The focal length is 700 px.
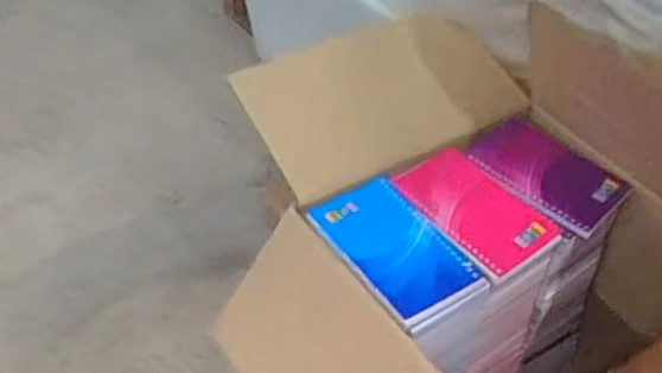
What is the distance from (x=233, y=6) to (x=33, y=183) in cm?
69.9

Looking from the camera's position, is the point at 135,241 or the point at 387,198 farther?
the point at 135,241

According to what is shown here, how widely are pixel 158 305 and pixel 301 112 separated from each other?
99.2 centimetres

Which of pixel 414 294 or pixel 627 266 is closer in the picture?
pixel 414 294

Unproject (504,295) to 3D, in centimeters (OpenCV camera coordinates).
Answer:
(14.2, 8.9, 57.5)

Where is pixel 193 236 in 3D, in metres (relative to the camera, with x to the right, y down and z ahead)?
(-0.346, 0.127, 1.771)

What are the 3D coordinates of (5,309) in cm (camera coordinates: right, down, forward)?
(-69.9, 26.3, 150.5)

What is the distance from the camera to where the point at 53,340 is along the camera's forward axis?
4.772 ft

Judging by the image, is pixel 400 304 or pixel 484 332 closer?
pixel 400 304

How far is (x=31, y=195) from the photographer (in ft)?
5.83

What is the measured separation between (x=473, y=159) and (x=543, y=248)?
0.370ft

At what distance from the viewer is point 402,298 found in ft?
1.72

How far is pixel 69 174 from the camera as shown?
1.79 metres

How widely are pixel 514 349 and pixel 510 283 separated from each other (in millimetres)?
111

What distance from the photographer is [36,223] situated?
1.75 meters

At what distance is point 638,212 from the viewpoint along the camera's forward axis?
618 millimetres

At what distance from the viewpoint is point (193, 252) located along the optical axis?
177.3 centimetres

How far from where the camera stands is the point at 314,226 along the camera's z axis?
578mm

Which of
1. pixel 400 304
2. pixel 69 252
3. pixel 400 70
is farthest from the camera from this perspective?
pixel 69 252

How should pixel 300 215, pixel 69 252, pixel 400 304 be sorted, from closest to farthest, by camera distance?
pixel 400 304
pixel 300 215
pixel 69 252

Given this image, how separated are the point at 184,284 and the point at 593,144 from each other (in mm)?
1139

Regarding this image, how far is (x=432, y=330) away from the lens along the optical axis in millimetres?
526

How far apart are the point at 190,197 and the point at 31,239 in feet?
1.32
